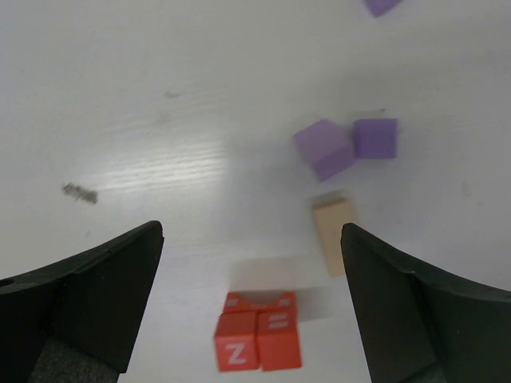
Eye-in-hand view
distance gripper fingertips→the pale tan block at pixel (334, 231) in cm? 11.8 cm.
